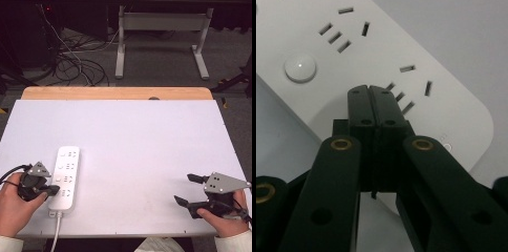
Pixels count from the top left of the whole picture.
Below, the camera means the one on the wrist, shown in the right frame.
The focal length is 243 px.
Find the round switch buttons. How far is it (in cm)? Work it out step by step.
Position in the image: (300, 67)
Edges: (284, 69), (315, 69)
Span in the image = 315 - 284 = 31 px
True span: about 1.4 cm
Distance = focal length * true span / span in the image = 243 * 1.4 / 31 = 11.0 cm
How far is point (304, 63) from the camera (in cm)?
11.2
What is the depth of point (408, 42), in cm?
12.0
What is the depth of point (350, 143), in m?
0.077
